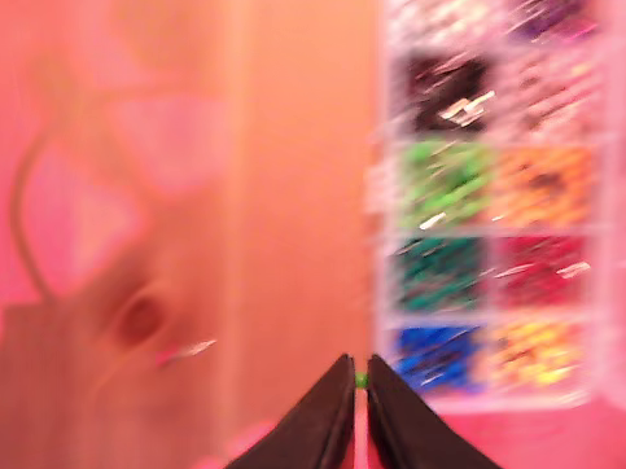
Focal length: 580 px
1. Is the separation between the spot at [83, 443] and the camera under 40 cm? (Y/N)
Y
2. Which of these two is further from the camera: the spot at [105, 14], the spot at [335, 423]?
the spot at [105, 14]
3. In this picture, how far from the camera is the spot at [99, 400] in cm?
17.4 cm
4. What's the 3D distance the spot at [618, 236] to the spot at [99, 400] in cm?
16.5 cm
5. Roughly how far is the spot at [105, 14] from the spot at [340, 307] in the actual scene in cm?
10.5 cm
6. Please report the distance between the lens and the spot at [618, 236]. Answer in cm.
17.9 cm
